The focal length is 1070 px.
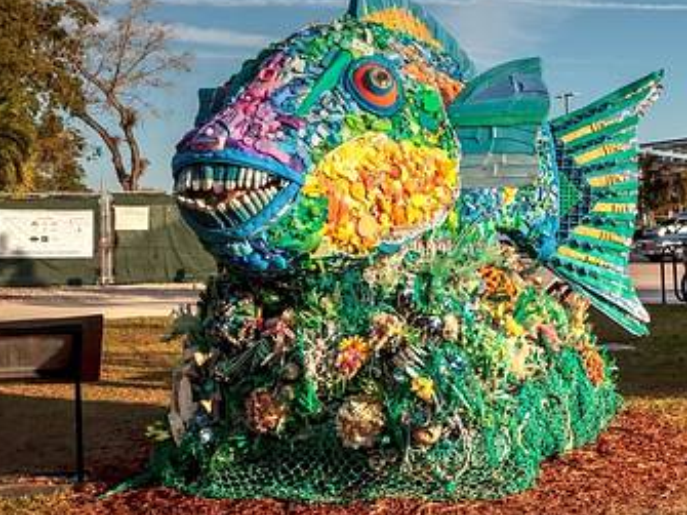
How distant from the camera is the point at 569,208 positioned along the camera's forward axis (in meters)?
6.48

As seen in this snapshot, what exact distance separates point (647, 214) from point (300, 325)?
198 ft

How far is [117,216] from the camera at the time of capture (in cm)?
2423

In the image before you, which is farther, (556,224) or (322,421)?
(556,224)

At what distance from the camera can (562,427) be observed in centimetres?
629

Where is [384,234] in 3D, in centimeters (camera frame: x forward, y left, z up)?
(511, -20, 11)

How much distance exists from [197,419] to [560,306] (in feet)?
7.50

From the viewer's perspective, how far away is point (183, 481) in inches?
229

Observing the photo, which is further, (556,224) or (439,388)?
(556,224)

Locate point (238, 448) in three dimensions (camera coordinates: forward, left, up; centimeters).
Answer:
(554, 54, -98)

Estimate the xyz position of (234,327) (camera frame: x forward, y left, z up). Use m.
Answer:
(5.47, 0.55, -0.35)

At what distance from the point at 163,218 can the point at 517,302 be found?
19757 millimetres

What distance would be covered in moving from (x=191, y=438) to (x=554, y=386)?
2.05 m

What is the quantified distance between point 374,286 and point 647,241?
33.0m

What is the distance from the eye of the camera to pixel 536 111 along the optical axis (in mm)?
5523

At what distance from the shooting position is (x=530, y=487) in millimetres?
5727

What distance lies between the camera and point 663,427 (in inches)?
300

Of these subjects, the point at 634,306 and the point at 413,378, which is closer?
the point at 413,378

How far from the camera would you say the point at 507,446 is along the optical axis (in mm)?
5452

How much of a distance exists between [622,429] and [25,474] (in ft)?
13.0

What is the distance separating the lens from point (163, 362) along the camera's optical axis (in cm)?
1224
